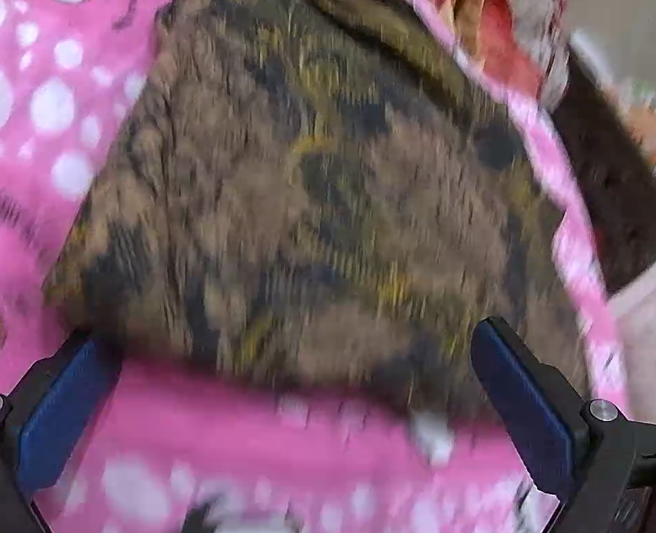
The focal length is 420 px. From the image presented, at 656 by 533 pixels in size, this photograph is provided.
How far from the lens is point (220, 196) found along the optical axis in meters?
0.137

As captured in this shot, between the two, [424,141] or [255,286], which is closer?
[255,286]

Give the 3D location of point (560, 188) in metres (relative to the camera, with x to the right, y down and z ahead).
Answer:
(0.345, -0.103, 0.547)

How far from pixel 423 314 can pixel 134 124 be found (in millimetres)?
142

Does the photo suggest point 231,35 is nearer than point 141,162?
No

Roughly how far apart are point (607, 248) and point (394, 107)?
47.18 inches

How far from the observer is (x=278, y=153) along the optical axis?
165 millimetres

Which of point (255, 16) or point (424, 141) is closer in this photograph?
point (255, 16)

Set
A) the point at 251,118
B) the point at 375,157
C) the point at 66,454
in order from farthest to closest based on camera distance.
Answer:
1. the point at 375,157
2. the point at 251,118
3. the point at 66,454

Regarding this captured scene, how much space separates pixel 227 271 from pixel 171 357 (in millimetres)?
34

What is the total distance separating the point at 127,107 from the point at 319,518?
0.159 metres

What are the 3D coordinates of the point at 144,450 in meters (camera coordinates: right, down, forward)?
(-0.048, 0.051, 0.099)

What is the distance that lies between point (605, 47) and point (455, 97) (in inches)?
67.19

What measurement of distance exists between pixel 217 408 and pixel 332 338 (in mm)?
50

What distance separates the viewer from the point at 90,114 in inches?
4.69

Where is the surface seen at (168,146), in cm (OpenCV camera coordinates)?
(-5.2, -3.8, 12.6)

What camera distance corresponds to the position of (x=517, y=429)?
0.091m

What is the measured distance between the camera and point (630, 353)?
2.263 feet

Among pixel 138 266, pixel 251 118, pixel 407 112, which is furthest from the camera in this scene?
pixel 407 112

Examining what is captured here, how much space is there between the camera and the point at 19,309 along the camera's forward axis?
0.085 meters

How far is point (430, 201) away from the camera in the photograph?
0.759 feet

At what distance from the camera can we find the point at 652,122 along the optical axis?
1.309m

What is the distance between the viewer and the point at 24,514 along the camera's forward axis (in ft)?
0.137
